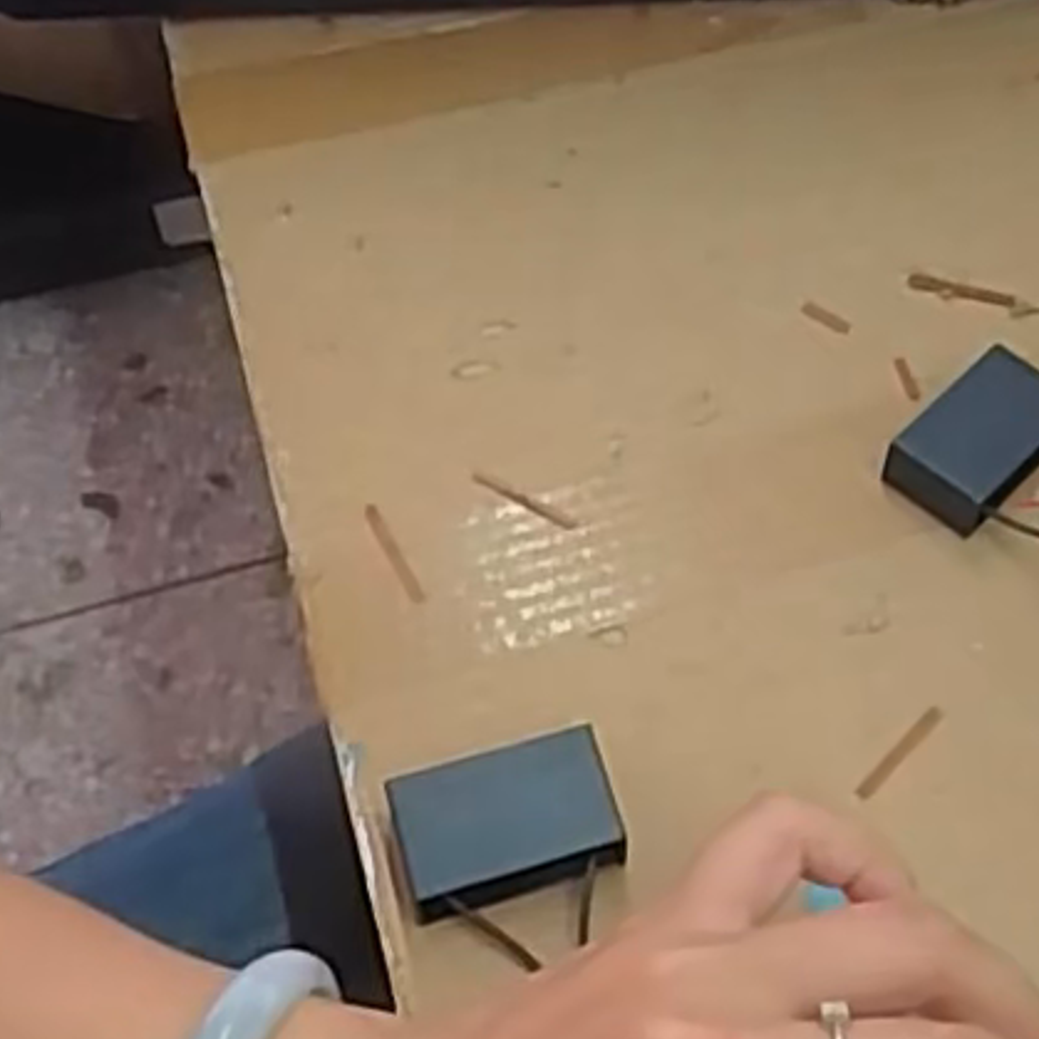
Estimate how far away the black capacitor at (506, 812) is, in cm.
32.9
